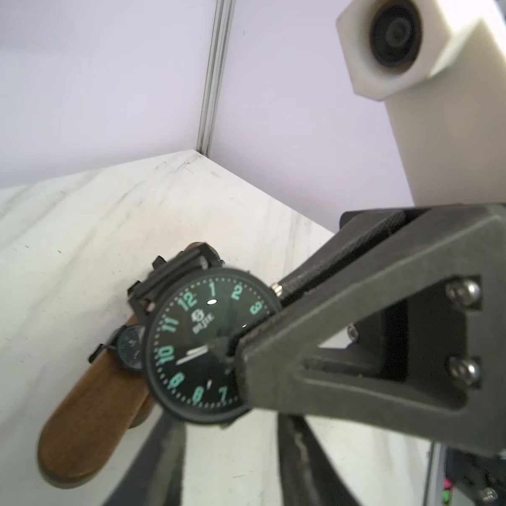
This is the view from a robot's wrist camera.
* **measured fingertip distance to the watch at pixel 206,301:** 4 cm
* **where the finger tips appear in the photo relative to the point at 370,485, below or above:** above
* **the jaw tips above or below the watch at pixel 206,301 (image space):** below
